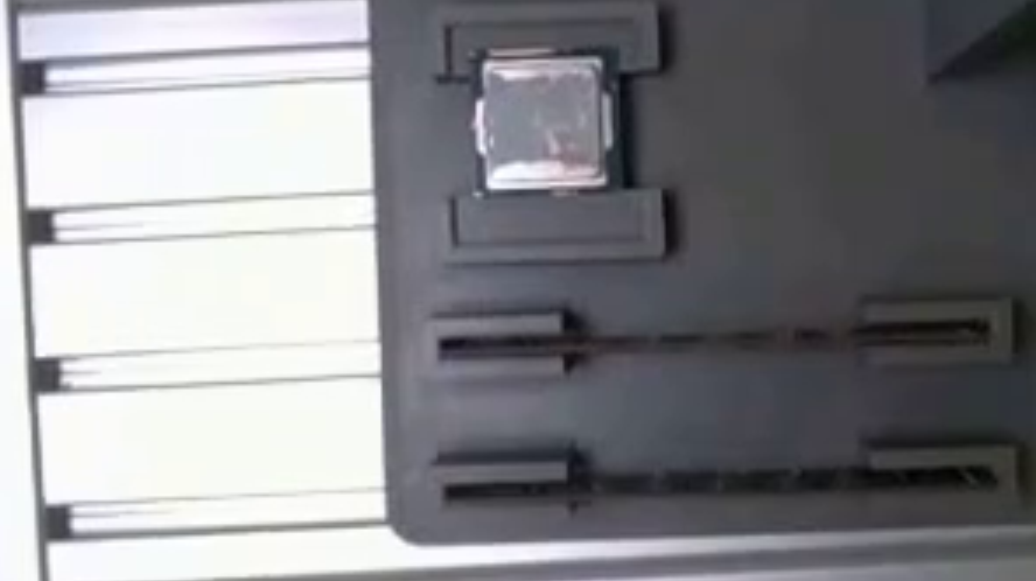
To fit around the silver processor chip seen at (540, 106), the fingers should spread 34 millimeters.
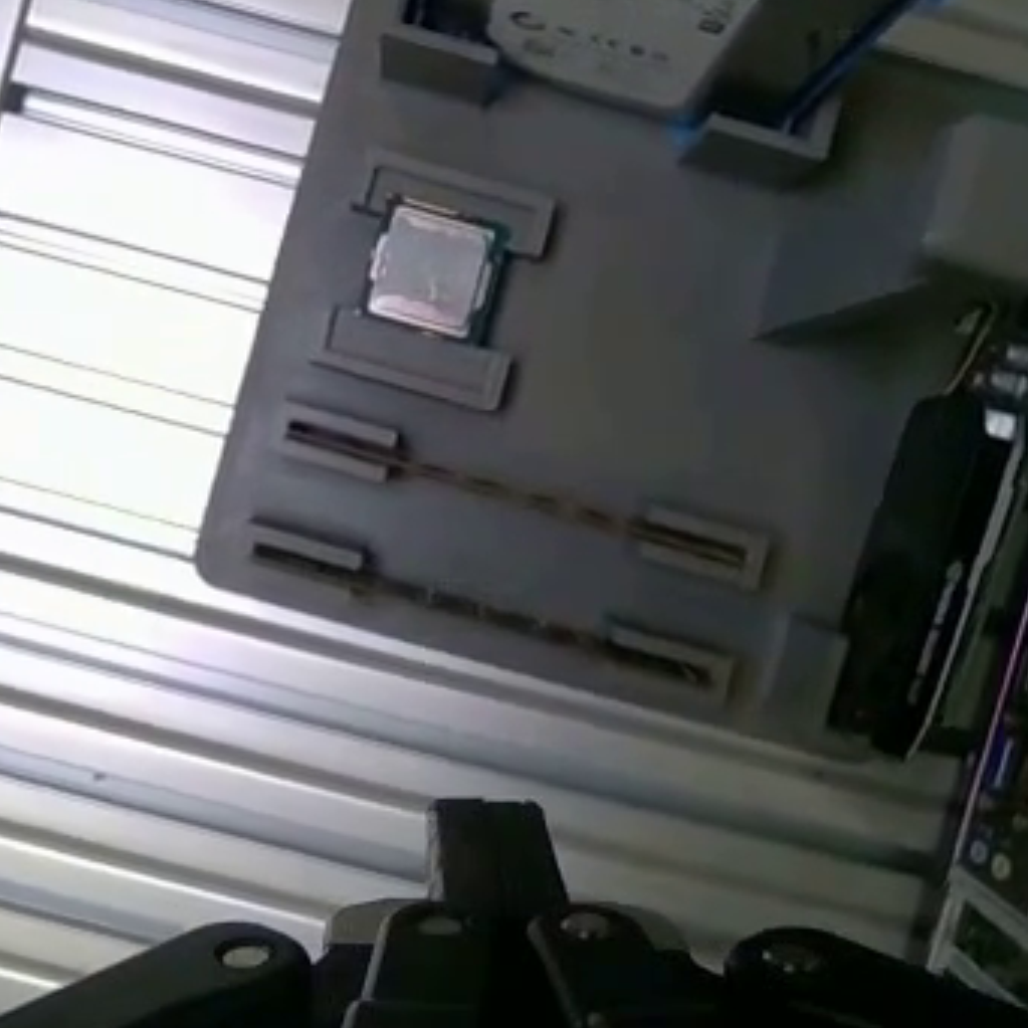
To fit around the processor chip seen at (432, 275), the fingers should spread 36 millimeters.
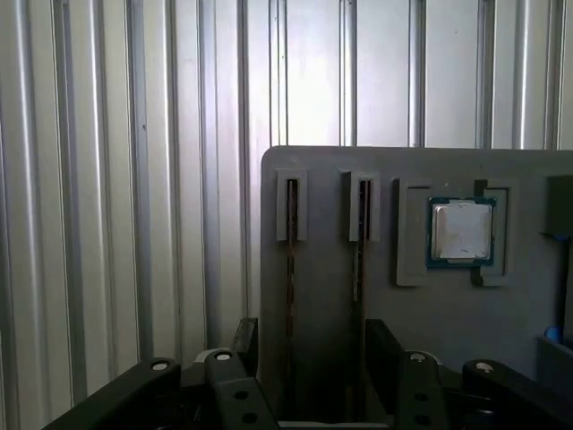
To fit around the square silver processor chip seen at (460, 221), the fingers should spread 32 millimeters.
